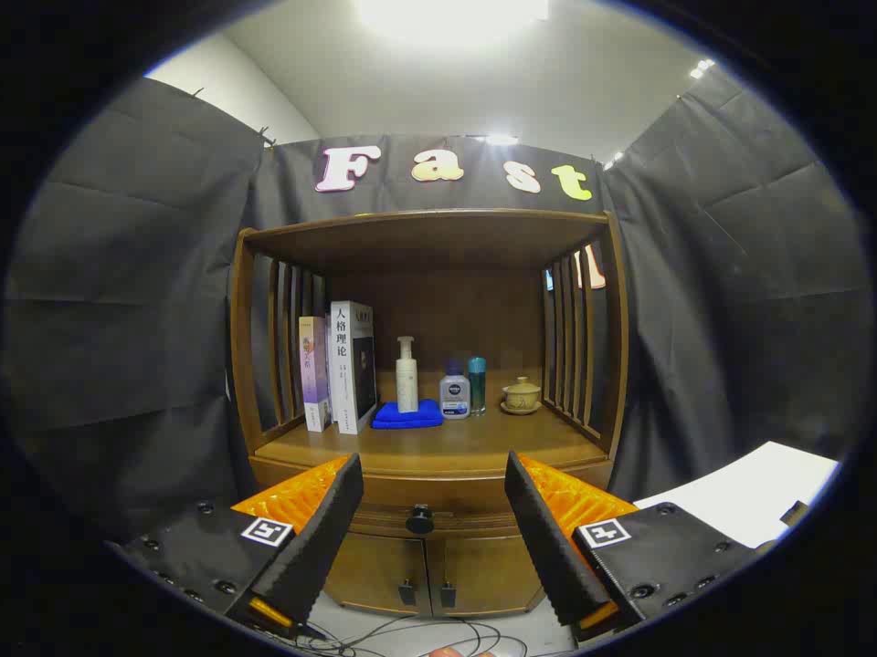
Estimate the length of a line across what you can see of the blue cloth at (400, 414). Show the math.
Physical size ~ 12.5 cm
Endpoints: (376, 416), (441, 412)
Size in pixels = sqrt((441 - 376)**2 + (416 - 412)**2) = 65 px
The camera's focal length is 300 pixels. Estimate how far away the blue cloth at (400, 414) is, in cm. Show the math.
Distance from the camera = focal length * physical size / size in pixels = 300 * 12.5 / 65 = 57.7 cm
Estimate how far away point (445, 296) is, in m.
0.712
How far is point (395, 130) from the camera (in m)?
1.322
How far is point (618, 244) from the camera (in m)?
0.351
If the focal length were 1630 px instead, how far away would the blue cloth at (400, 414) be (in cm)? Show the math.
Distance from the camera = focal length * physical size / size in pixels = 1630 * 12.5 / 65 = 313.5 cm
